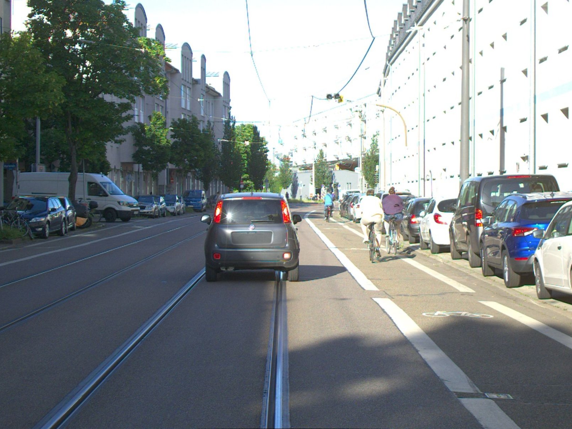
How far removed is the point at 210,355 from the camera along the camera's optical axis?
37.2ft

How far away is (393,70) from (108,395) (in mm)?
61284

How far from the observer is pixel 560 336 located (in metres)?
13.3

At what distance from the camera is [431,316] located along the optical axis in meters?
15.1

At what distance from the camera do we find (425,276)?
74.2 feet

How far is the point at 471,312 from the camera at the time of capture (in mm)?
15702

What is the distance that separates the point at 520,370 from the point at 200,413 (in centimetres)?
344

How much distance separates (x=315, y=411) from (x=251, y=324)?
211 inches

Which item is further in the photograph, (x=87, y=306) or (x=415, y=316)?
(x=87, y=306)

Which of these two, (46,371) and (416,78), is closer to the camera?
(46,371)

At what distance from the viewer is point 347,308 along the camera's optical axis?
52.3 feet

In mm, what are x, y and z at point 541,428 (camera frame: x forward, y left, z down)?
(8079, -1682, 1398)

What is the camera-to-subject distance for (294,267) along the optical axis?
2048cm

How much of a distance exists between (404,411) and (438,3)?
5437 cm

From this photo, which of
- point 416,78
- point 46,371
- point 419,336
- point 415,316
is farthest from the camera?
point 416,78

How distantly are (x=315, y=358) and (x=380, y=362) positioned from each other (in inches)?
25.5

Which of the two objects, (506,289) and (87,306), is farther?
(506,289)

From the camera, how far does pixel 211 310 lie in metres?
15.6

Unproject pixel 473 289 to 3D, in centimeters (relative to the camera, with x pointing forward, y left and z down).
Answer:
(1991, -304, 121)

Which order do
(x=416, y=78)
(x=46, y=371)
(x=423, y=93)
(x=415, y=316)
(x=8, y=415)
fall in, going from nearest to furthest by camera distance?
(x=8, y=415)
(x=46, y=371)
(x=415, y=316)
(x=423, y=93)
(x=416, y=78)

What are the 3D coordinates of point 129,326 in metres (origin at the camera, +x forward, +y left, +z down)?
(13.72, 1.76, 1.25)

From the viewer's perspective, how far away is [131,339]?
12.5 meters

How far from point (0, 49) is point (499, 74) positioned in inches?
694
